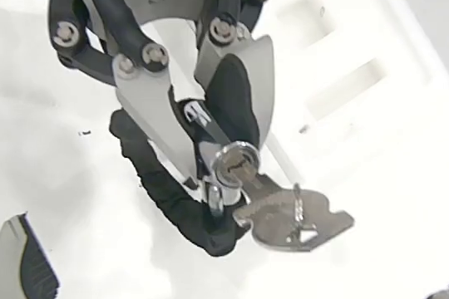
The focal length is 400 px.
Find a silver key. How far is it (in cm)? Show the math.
Position in the image: (294, 218)
Endpoints: (246, 204), (340, 233)
Size in pixels = sqrt((340 - 246)^2 + (233 - 204)^2) = 98 px
True size ≈ 3.0 cm
Distance = focal length * true size / size in pixels = 400 * 3.0 / 98 = 12.2 cm
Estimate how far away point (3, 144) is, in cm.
39.5
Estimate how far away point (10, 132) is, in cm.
39.6
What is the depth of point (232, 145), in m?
0.142
